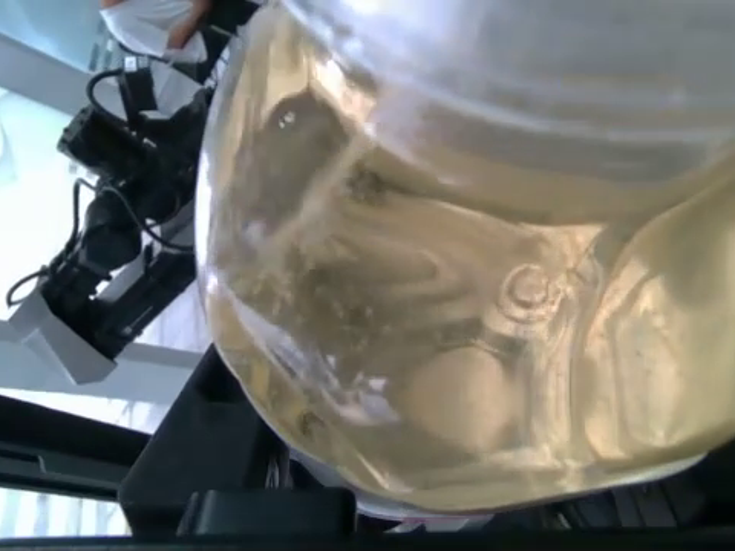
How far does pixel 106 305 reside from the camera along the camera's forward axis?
552 millimetres

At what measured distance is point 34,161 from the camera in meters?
1.567

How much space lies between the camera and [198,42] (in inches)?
72.91

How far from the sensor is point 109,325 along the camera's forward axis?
0.557 meters

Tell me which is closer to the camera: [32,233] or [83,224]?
[83,224]

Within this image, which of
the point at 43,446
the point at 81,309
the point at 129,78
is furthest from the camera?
the point at 81,309

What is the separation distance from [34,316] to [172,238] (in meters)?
0.165

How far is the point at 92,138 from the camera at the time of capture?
1.445ft

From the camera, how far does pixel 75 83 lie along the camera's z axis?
1.655 meters

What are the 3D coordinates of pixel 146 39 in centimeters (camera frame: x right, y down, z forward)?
(-77.0, -82.7, 177.0)

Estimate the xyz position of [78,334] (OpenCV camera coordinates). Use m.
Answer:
(-0.308, 0.063, 0.547)

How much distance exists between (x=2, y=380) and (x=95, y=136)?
0.969m

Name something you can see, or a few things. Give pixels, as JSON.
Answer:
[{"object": "bottle", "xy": [512, 306]}]

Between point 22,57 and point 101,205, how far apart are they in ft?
4.920

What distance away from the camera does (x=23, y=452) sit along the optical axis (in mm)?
261

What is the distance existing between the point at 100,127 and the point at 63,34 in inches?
67.21

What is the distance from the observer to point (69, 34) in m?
1.776

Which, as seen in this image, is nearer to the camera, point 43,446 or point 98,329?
point 43,446
